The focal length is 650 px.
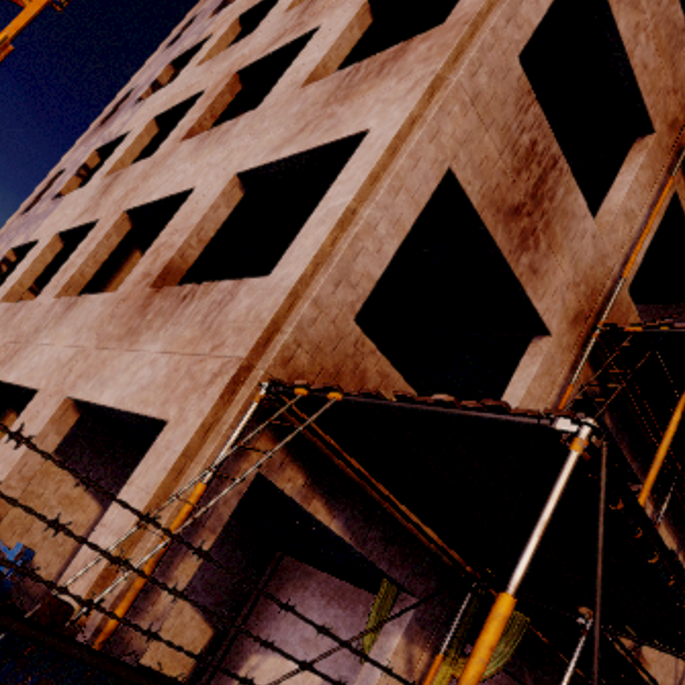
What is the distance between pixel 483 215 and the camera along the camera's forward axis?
7.97 meters

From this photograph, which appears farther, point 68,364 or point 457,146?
point 68,364

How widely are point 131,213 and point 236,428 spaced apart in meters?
8.58

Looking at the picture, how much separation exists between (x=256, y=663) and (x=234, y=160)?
418 inches

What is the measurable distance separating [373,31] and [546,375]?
24.0 ft

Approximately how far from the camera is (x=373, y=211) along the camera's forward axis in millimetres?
6816

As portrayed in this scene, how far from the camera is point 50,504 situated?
12318mm

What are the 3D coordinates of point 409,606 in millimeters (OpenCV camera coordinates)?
(767, 3001, 7067)

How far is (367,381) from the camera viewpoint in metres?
6.80

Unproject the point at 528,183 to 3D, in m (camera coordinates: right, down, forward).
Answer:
(2.32, -1.92, 8.53)

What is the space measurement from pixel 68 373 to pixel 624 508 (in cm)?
740

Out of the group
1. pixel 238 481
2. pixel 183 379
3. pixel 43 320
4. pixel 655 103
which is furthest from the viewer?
pixel 43 320

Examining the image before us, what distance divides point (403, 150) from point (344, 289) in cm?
171

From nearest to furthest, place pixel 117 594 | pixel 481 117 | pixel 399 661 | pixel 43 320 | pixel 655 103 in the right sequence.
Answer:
pixel 117 594 < pixel 399 661 < pixel 481 117 < pixel 655 103 < pixel 43 320

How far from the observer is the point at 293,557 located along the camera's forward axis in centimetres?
1525

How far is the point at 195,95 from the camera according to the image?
52.3 ft

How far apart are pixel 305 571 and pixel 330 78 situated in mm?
10506

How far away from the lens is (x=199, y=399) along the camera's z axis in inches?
237

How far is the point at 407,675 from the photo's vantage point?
7.32 m

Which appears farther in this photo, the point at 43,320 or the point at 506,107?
the point at 43,320

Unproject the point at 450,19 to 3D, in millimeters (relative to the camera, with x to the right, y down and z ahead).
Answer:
(1285, -3753, 8403)

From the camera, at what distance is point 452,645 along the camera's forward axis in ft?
25.7

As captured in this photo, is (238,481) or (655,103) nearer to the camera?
(238,481)
